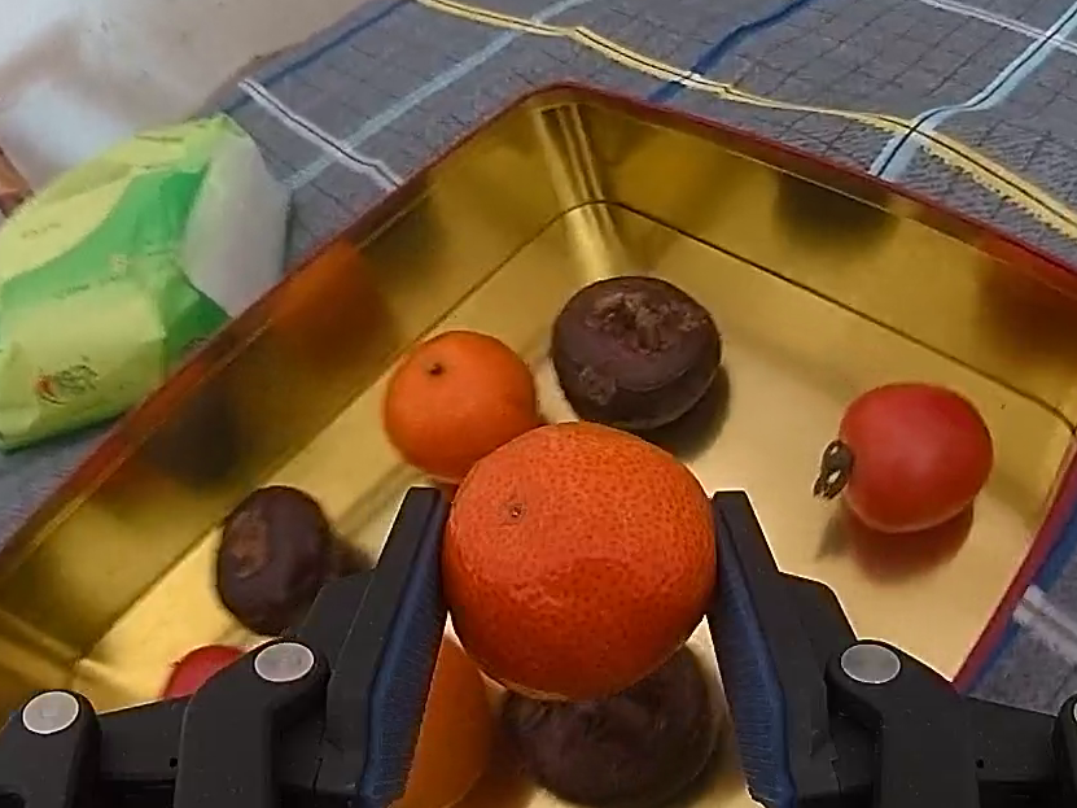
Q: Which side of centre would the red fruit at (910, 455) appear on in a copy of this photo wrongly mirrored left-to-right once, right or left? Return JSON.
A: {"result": "left"}
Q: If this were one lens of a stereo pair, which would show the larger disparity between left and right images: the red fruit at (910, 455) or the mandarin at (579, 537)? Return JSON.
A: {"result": "the mandarin"}
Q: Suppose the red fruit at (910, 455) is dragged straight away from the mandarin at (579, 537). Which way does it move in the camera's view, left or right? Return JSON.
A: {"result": "right"}
